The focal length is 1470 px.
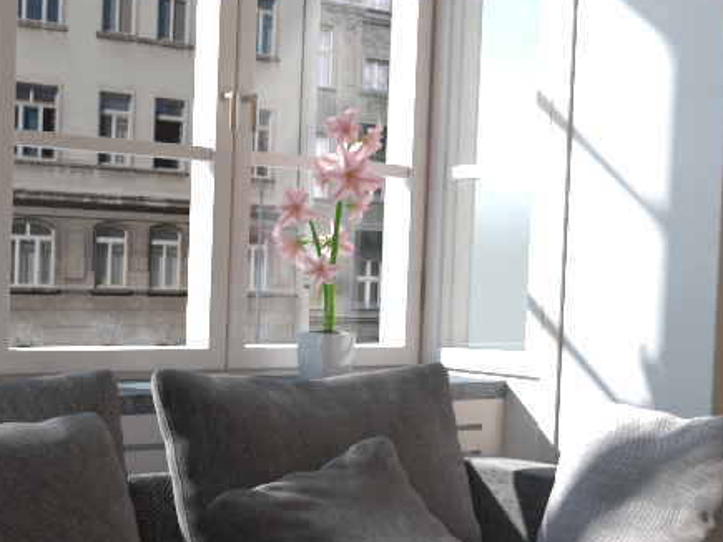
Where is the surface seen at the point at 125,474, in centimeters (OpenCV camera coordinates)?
(-45, 39, 276)

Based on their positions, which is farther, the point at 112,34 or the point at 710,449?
the point at 112,34

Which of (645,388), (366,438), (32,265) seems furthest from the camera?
(32,265)

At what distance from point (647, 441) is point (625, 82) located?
105 cm

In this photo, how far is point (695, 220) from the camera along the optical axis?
355 cm

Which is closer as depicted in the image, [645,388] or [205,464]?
[205,464]

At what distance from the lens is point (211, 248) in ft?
12.0

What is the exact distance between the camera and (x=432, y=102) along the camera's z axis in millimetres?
4176

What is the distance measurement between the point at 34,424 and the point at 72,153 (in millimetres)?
50262

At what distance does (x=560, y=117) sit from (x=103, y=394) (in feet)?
5.20

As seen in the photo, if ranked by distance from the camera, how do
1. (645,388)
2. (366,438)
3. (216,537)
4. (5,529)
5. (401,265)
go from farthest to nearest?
(401,265) > (645,388) > (366,438) > (216,537) > (5,529)

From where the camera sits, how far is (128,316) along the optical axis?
51663 mm

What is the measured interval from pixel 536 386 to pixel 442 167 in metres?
0.68

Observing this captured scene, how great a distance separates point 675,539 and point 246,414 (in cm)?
87

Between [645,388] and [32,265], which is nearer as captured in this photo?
[645,388]

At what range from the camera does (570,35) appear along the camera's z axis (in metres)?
3.82

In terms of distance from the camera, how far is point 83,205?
5167 centimetres

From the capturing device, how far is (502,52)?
23.8 metres

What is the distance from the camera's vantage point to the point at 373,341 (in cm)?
5862

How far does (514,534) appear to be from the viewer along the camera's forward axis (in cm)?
341

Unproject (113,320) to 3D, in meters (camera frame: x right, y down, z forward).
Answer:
(-8.78, 1.74, 51.57)

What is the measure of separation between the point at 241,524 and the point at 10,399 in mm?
489

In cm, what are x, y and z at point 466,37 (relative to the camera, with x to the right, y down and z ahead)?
(217, -491, 3155)
